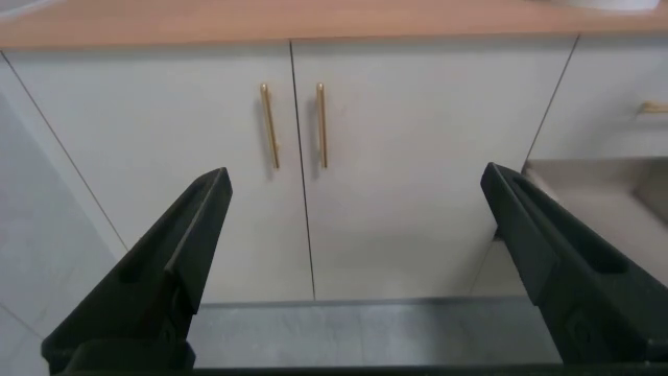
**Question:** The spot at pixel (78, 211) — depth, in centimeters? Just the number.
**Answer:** 63.9

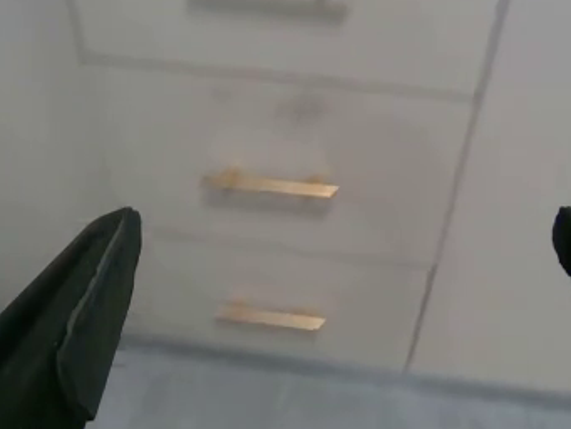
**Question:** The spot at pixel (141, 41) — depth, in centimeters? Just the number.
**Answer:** 53.6

